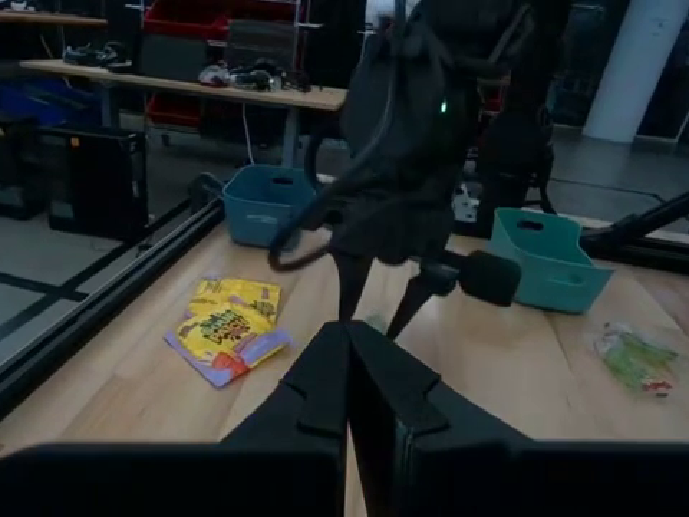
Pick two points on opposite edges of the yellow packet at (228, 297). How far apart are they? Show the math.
True span ≈ 7.7 cm
Edge pixels: (195, 294), (278, 303)
Span in pixels = √((278 - 195)² + (303 - 294)²) = 83 px
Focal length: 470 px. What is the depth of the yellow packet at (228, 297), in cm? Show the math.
Distance from the camera = focal length × true span / span in pixels = 470 × 7.7 / 83 = 43.6 cm
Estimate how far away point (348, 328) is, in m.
0.10
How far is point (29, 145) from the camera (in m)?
2.38
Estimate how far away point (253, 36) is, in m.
2.86
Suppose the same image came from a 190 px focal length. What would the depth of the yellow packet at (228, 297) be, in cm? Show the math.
Distance from the camera = focal length × true span / span in pixels = 190 × 7.7 / 83 = 17.6 cm
